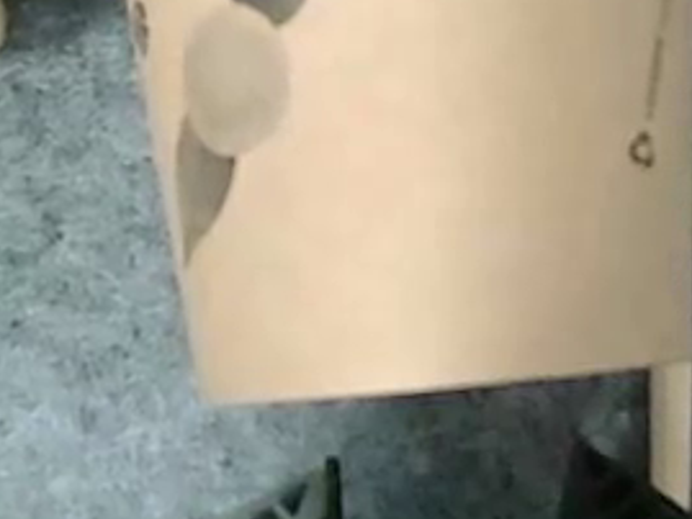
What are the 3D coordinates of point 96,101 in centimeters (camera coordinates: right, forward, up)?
(-3.0, 14.5, 1.9)

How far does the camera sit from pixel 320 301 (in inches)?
3.62

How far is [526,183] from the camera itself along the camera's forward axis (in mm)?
89

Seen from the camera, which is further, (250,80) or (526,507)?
(526,507)

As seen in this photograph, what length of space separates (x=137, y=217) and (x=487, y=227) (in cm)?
6.4

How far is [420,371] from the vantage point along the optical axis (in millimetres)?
89

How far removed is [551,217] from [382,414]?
0.163ft

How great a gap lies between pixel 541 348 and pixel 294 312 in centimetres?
2.0

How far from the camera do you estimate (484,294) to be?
8.9 cm

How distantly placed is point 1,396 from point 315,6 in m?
0.07

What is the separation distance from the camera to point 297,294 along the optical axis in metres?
0.09

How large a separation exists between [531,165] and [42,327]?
0.246ft

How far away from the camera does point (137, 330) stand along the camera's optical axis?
139mm

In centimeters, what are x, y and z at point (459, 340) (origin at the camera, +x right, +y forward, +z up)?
(0.9, 8.9, -0.6)

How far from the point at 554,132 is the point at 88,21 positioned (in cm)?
7.7

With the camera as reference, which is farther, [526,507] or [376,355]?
[526,507]

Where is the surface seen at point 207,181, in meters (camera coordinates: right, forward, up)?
(-0.011, 0.098, 0.006)

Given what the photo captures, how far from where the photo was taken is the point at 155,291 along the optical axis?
0.461ft

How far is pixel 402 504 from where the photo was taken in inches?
5.15

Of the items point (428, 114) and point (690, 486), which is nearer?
point (428, 114)

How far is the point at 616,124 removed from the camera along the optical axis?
3.57 inches
